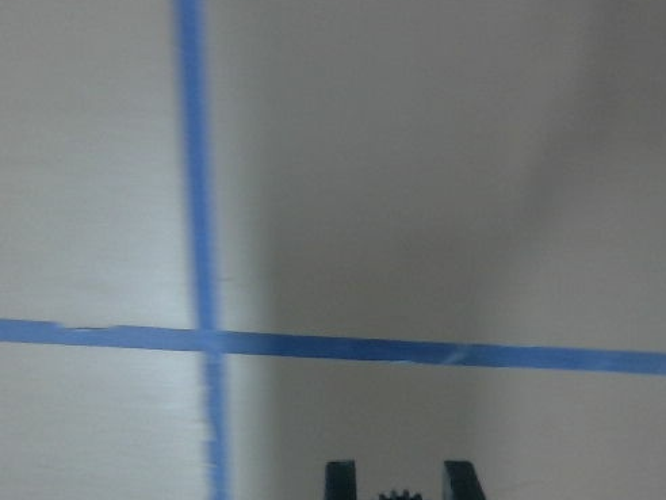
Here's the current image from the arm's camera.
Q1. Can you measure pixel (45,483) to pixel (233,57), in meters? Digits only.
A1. 0.206

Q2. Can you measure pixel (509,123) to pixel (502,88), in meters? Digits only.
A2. 0.013

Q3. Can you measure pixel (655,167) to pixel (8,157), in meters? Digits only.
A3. 0.253

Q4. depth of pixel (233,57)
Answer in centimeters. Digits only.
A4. 24.1

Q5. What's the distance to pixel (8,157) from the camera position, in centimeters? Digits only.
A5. 25.4

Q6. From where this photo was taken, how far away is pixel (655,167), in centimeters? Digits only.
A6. 24.1

